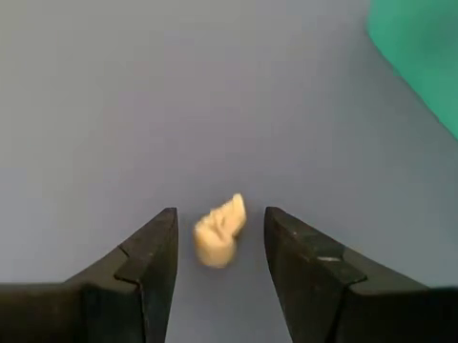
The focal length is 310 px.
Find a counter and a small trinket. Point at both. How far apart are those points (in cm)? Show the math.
Counter: at (80, 113), depth ≈ 12.8 cm
Small trinket: at (219, 236), depth ≈ 10.6 cm
Gap in the image plane ≈ 7.2 cm
Depth gap = 12.8 - 10.6 = 2.2 cm
Total distance = sqrt(gap in the image plane^2 + depth gap^2) = sqrt(7.2^2 + 2.2^2) = 7.5 cm
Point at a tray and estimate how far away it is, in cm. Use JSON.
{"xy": [448, 66], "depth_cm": 9.9}
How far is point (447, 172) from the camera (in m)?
0.113
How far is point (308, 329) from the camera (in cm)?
7.3
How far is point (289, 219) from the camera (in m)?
0.091
